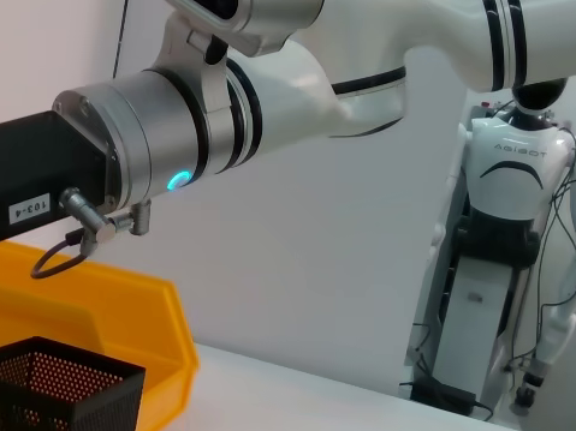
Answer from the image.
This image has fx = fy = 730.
Input: I'm trying to figure out if the point at (104,252) or the point at (499,411) is closer to the camera. Which?
Options: the point at (499,411) | the point at (104,252)
Output: the point at (104,252)
Input: Check: the point at (111,317) nearer than 30 centimetres to camera?
Options: No | Yes
Output: No
Input: depth of the point at (354,249)
Options: 57.5 centimetres | 83.8 centimetres
Output: 83.8 centimetres
Input: How far is the point at (449,100) from me, looking through this camera?
Options: 44.3 centimetres | 81.3 centimetres
Output: 81.3 centimetres
